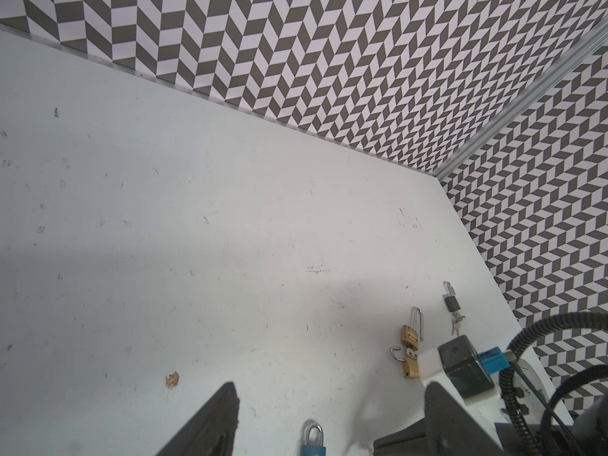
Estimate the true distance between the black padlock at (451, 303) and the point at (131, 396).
Around 20.2 inches, point to point.
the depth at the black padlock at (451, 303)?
Depth: 18.8 inches.
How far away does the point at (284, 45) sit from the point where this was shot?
The depth is 17.3 inches.
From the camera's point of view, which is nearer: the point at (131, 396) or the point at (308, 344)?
Going with the point at (131, 396).
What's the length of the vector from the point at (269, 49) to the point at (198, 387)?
It's about 17.8 inches.
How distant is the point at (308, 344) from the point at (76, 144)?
My estimate is 12.6 inches.
